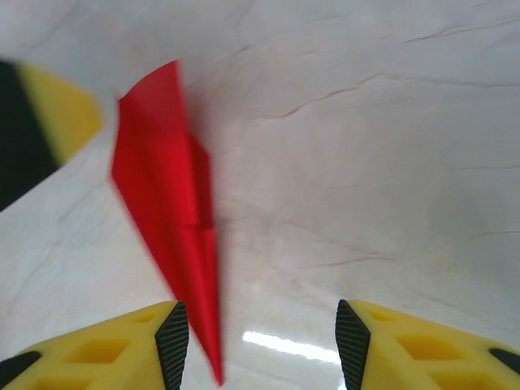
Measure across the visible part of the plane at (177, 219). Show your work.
Actual size ≈ 17.3 cm
Endpoints: (133, 86), (221, 348)
Apparent size = √((221 − 133)² + (348 − 86)²) = 276 px
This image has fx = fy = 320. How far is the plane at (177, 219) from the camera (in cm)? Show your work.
Depth = focal length × actual size / apparent size = 320 × 17.3 / 276 = 20.1 cm
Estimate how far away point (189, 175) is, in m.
0.188
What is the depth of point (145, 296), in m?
0.225
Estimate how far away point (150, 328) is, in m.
0.072
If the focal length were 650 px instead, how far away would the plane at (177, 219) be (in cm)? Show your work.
Depth = focal length × actual size / apparent size = 650 × 17.3 / 276 = 40.7 cm
